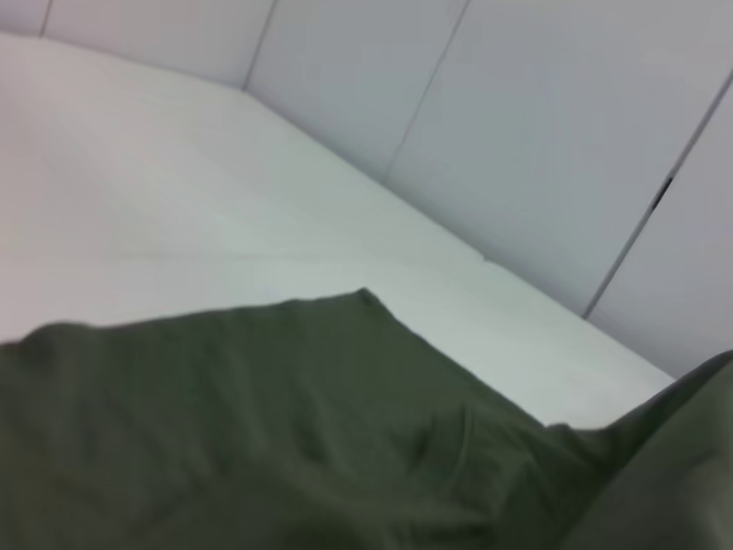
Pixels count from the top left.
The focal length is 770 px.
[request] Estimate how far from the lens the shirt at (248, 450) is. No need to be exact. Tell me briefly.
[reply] About 0.44 m from the camera.
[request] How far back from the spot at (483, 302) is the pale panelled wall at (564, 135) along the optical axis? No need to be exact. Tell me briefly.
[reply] Just about 0.18 m.
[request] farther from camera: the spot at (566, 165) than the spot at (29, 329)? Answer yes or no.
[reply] yes
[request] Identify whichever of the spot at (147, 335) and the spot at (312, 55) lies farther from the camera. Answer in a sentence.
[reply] The more distant is the spot at (312, 55).
